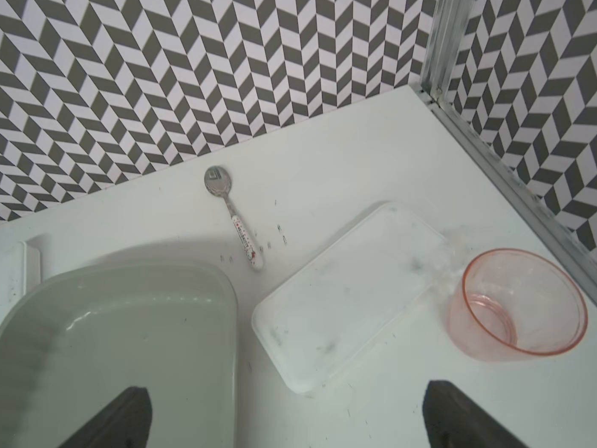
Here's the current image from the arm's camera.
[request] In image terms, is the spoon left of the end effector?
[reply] Yes
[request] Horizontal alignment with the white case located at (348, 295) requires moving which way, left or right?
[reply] Right
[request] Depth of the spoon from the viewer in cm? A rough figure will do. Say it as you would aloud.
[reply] Thirty-eight centimetres
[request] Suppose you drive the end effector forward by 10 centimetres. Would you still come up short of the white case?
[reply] Yes
